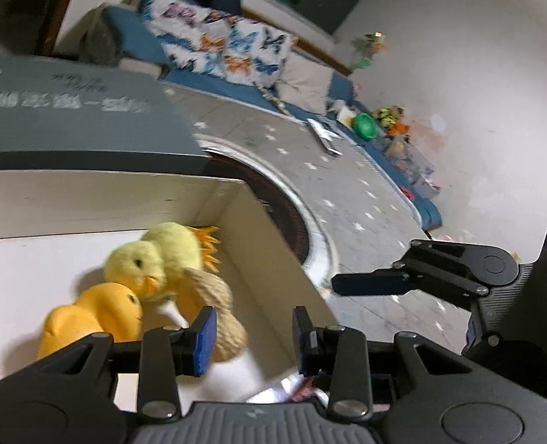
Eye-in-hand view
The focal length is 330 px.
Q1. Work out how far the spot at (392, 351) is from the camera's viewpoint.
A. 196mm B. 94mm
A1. B

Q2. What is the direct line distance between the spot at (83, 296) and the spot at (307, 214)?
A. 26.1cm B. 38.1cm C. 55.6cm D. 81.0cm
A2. B

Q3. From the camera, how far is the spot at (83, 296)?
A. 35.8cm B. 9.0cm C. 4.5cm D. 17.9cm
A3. D

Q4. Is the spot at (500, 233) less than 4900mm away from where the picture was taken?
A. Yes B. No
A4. A

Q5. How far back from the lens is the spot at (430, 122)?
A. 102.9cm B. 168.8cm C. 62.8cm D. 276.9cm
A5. D

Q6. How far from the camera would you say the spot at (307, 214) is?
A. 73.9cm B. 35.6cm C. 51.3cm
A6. C

